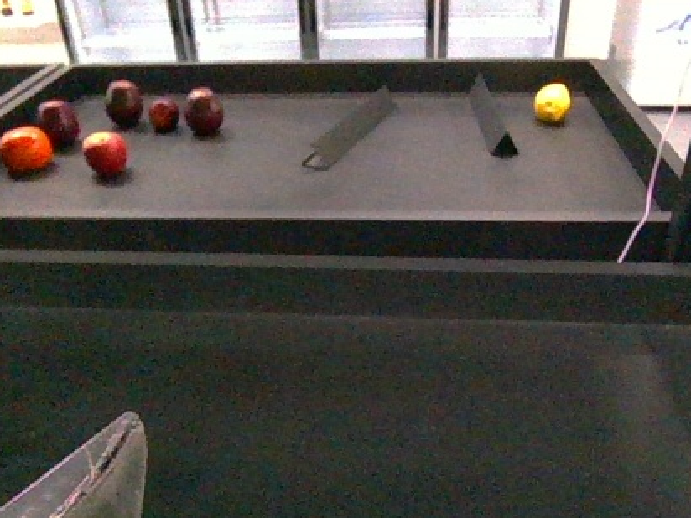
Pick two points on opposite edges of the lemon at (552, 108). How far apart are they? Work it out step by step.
Real size ~ 8.3 cm
Edges: (552, 82), (552, 124)
Apparent size = 124 - 82 = 42 px
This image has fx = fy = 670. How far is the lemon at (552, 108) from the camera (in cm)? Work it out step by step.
Distance from the camera = focal length * real size / apparent size = 670 * 8.3 / 42 = 132.4 cm
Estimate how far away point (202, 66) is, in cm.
151.2
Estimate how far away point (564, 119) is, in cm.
133.1
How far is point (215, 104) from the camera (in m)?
1.304
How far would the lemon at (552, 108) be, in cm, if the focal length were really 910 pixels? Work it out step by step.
Distance from the camera = focal length * real size / apparent size = 910 * 8.3 / 42 = 179.8 cm
